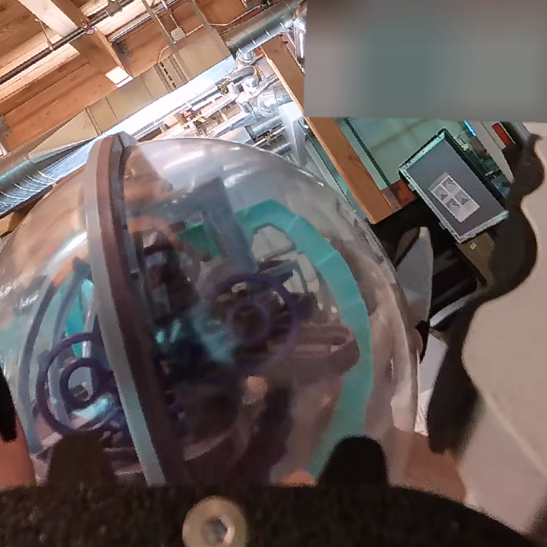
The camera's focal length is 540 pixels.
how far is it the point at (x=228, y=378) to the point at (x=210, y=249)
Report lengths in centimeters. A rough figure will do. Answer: Looks like 3cm.
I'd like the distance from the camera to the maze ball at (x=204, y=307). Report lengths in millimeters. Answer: 134mm.
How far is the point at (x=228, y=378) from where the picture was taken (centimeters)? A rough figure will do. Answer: Somewhere near 13cm.
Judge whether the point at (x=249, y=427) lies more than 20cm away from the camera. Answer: Nope.
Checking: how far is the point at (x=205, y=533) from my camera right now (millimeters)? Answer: Depth: 57mm.
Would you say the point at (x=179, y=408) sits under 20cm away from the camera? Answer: Yep.
